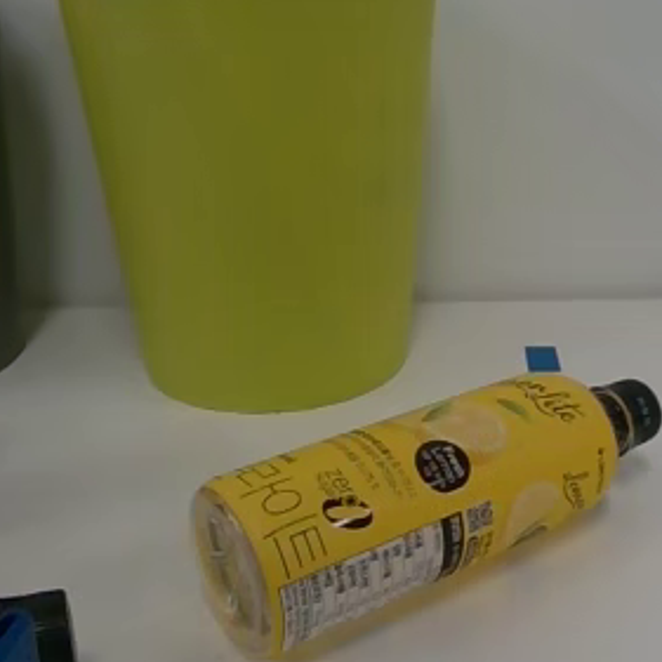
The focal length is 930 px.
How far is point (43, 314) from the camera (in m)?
0.644
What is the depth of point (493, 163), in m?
0.613
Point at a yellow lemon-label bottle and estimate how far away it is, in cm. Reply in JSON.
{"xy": [420, 512], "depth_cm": 31.8}
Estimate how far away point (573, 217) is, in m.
0.630
